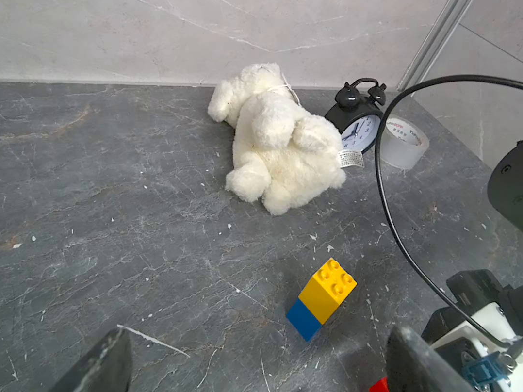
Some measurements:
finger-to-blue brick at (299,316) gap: 25.3 centimetres.
